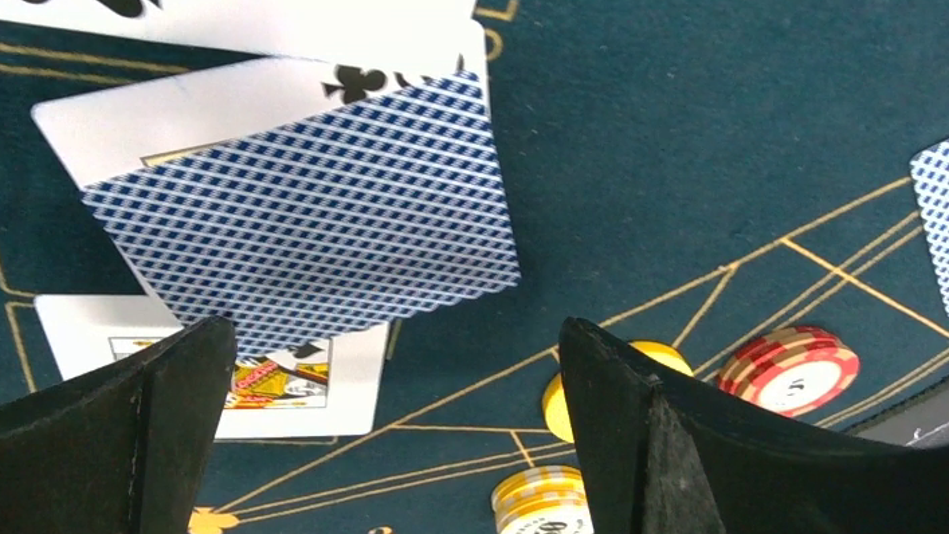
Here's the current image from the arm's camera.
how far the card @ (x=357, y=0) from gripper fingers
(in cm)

7.9 cm.

